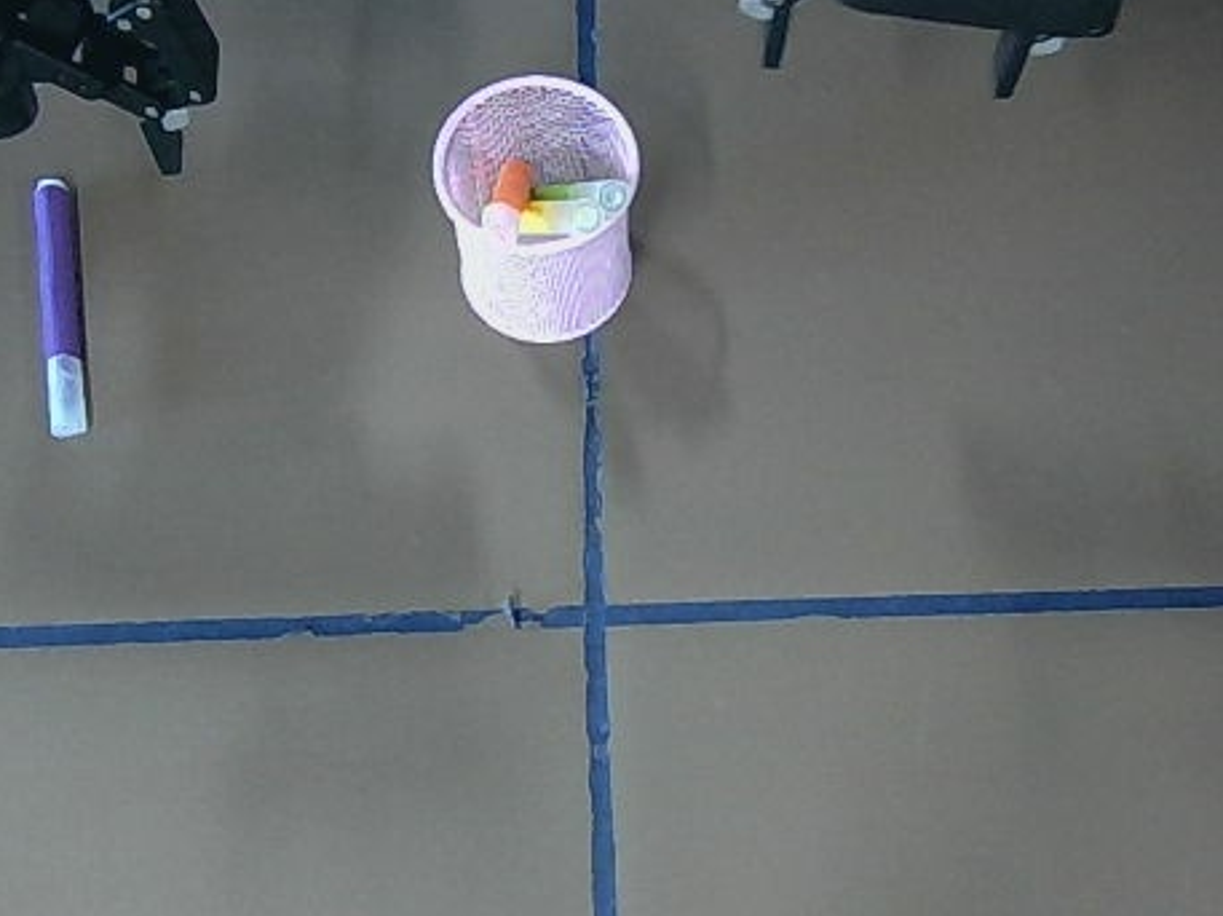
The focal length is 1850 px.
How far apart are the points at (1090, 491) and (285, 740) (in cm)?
38.5
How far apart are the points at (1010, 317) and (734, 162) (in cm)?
16.0
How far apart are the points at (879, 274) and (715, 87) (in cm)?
13.5
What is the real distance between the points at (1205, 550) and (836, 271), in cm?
22.2
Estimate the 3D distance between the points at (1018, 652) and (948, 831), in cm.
8.9
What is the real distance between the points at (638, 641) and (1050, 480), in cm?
21.0
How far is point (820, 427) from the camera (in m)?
0.879
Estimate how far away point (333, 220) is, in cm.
91.4
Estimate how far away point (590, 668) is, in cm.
82.5
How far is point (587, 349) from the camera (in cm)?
88.6
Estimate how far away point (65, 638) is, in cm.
81.9
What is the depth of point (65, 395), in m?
0.860
